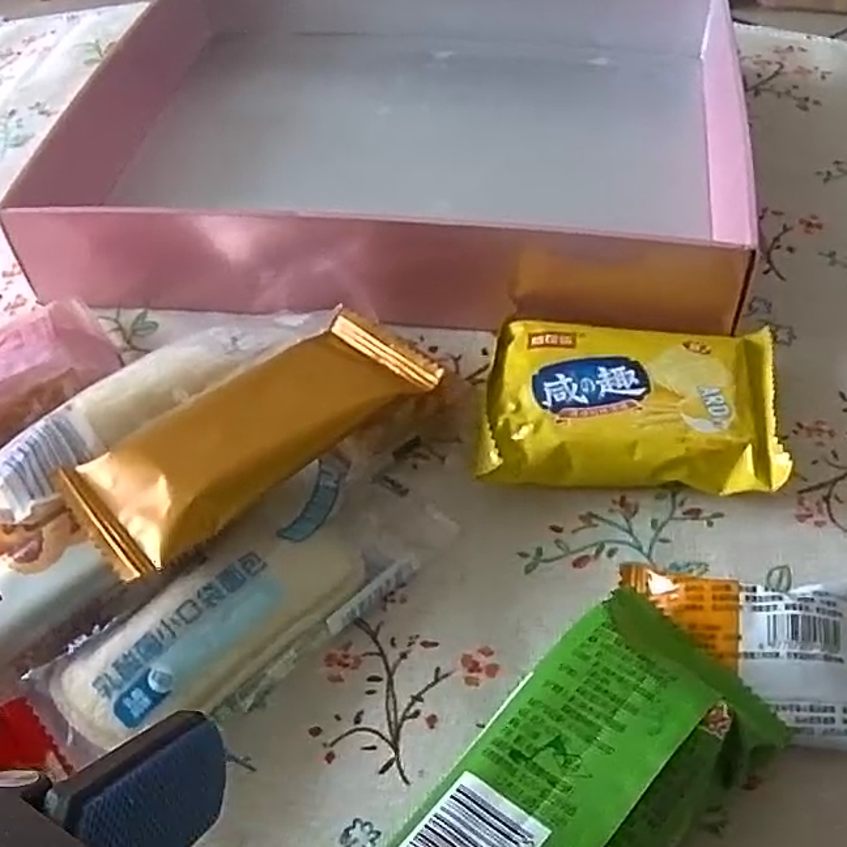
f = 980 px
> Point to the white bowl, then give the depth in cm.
No white bowl visible
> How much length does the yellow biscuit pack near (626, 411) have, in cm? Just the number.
8.5
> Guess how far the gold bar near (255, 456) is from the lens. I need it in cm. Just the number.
23.7
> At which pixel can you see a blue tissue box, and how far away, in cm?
Not visible
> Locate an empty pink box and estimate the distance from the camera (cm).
(411, 131), 38.3 cm
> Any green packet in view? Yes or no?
Yes
